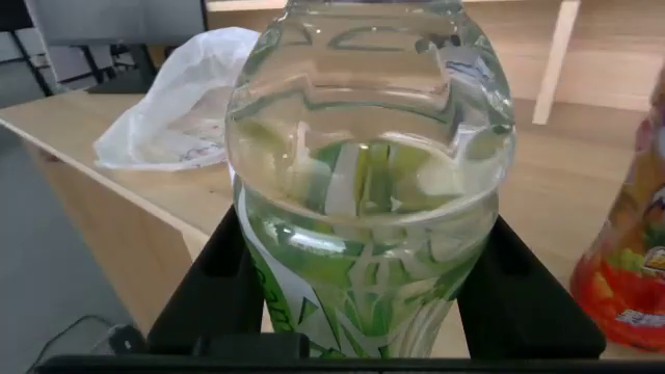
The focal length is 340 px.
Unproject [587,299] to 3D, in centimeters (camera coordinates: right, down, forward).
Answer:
(16.0, 7.1, 21.2)

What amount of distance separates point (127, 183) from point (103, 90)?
60.4 centimetres

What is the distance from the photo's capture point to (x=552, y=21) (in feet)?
1.620

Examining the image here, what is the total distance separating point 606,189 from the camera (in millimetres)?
342

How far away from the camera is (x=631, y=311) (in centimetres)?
18.8

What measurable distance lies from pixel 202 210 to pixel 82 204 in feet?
2.804

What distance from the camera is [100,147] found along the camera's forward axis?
511mm

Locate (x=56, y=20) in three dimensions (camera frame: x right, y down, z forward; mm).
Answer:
(-732, -443, 908)

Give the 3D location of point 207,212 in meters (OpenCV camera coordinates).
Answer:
(-0.143, 0.030, 0.395)

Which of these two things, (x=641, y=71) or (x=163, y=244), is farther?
(x=163, y=244)

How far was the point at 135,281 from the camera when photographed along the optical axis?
1196 mm

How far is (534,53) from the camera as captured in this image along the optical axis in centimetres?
52.7

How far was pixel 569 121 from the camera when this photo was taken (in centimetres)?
47.1

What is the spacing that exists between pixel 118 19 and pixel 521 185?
0.991m

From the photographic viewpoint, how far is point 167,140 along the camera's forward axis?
0.550m

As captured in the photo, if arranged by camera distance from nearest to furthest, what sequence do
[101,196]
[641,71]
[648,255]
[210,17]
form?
1. [648,255]
2. [641,71]
3. [210,17]
4. [101,196]

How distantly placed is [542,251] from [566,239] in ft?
0.094

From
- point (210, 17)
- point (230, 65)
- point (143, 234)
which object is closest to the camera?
point (230, 65)

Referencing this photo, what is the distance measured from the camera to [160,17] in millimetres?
824

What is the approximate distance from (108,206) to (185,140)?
67.5 cm

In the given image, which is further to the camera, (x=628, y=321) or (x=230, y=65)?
(x=230, y=65)

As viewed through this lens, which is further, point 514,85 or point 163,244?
point 163,244

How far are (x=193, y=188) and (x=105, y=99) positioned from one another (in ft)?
2.047
